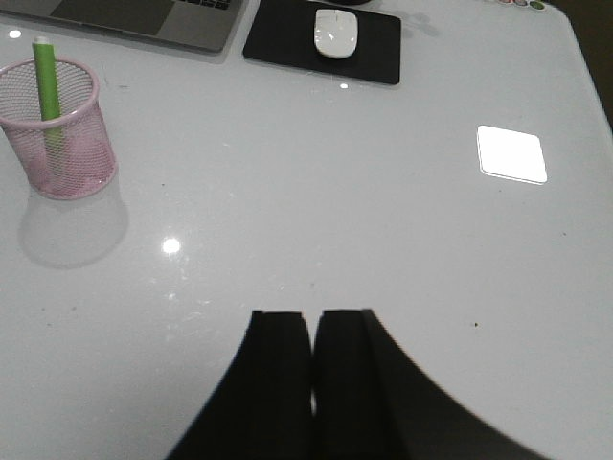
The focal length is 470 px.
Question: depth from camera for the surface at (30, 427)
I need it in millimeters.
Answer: 334 millimeters.

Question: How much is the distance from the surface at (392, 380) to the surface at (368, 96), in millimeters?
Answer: 548 millimeters.

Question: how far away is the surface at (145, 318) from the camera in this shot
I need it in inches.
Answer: 15.4 inches.

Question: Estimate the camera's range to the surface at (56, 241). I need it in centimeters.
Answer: 42.3 centimeters.

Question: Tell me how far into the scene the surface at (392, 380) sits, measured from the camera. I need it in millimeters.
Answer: 83 millimeters.

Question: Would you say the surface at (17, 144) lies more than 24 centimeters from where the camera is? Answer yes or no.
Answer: Yes.

